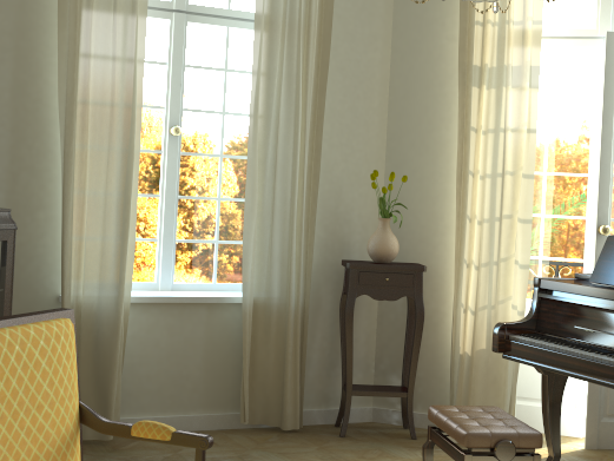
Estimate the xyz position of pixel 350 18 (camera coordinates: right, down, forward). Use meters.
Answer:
(0.30, -1.44, 7.04)

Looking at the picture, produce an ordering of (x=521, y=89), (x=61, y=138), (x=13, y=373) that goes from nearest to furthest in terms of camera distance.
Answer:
(x=13, y=373)
(x=61, y=138)
(x=521, y=89)

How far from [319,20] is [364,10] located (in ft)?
1.45

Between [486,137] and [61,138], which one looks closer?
[61,138]

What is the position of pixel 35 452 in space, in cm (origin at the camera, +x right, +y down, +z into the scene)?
(-88, 72, 344)

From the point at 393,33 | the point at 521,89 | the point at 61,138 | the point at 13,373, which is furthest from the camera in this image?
the point at 393,33

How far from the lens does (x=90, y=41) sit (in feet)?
20.1

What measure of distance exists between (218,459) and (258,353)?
91 centimetres

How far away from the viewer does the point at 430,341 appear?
7.11 m

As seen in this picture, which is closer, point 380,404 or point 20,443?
point 20,443

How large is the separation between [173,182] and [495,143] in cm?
212

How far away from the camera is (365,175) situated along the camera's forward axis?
23.5ft

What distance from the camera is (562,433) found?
7113 millimetres

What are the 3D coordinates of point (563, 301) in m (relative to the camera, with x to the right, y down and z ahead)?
(1.35, 0.37, 5.47)

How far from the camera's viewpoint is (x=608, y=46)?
6.66 meters

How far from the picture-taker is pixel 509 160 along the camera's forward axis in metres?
6.76

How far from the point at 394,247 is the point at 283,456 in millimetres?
1538

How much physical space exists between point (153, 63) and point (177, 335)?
69.8 inches

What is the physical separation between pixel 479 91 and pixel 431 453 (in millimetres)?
2676

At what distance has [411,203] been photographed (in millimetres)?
7145

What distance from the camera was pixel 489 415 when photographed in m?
4.87

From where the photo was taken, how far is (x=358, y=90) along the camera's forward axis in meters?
7.09
